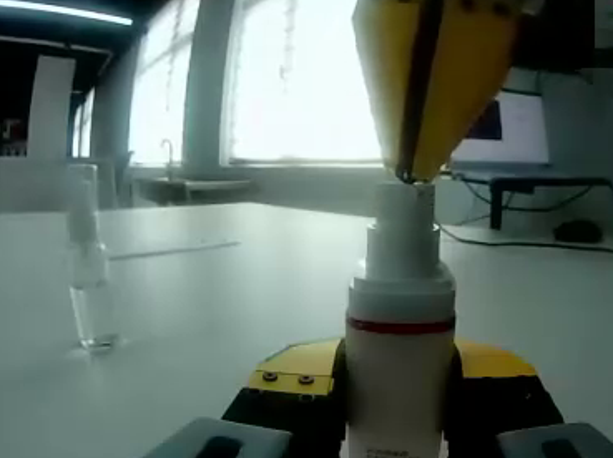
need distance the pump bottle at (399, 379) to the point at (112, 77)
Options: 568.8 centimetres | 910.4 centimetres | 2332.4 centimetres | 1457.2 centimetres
568.8 centimetres
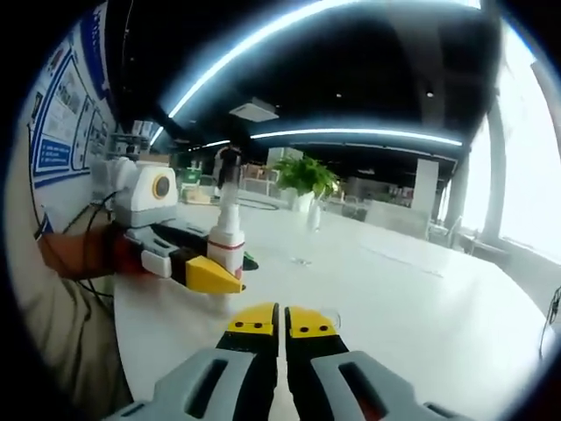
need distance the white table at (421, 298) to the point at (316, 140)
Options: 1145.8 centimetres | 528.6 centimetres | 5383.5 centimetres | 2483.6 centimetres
528.6 centimetres
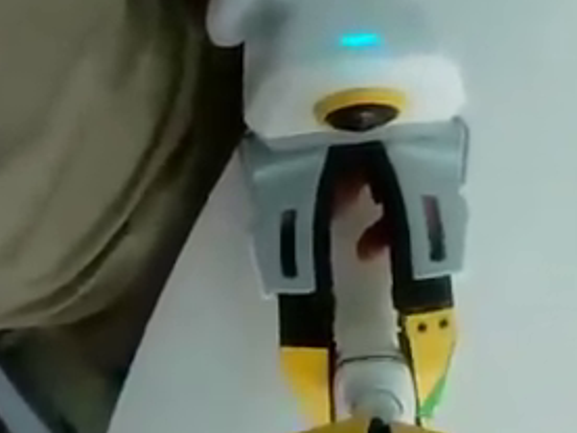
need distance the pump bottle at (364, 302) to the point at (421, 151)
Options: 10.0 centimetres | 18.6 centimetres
10.0 centimetres
